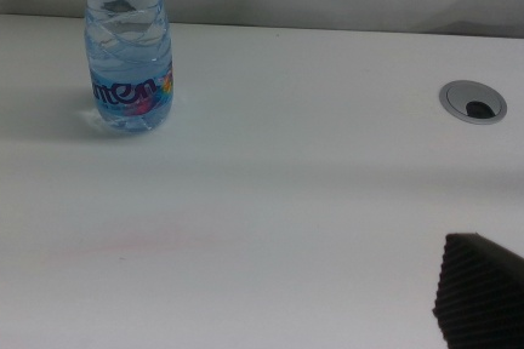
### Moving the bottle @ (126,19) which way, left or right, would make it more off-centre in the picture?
left

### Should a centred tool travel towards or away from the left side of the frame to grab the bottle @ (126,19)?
towards

